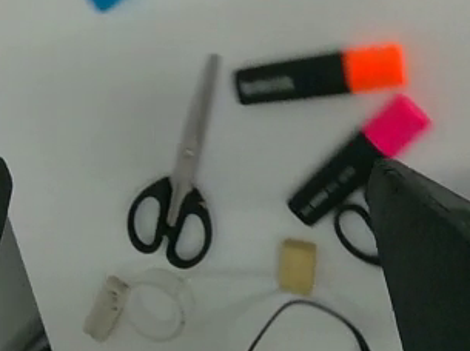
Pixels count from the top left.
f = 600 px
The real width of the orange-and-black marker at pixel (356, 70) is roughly 2.4 centimeters.
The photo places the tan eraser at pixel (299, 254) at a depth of 39.8 centimeters.
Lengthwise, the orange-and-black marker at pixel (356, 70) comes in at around 10.4 centimeters.
